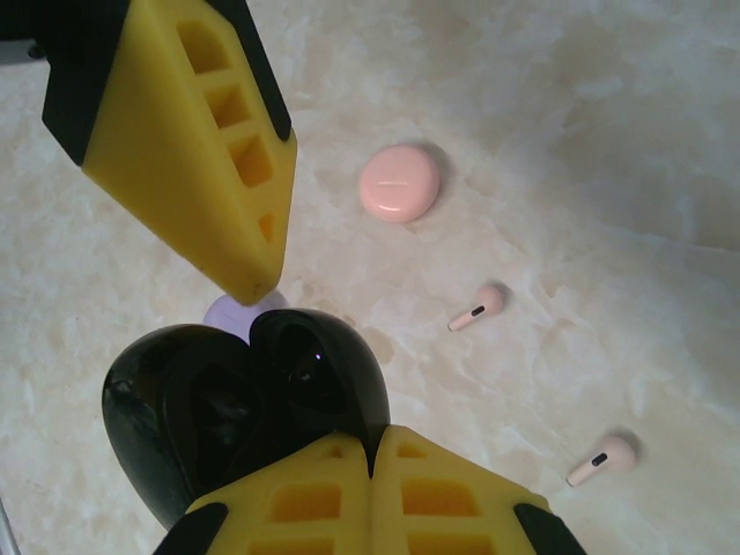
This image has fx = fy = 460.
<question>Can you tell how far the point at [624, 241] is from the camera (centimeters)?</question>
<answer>23.9 centimeters</answer>
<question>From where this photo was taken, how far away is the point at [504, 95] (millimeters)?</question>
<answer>282 millimeters</answer>
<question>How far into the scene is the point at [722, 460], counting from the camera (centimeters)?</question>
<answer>20.3 centimeters</answer>
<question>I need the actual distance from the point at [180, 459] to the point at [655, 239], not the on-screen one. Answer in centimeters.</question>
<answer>24.5 centimeters</answer>
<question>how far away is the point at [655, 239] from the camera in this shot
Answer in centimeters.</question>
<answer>23.4 centimeters</answer>
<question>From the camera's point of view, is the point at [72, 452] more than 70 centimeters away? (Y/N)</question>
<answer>N</answer>
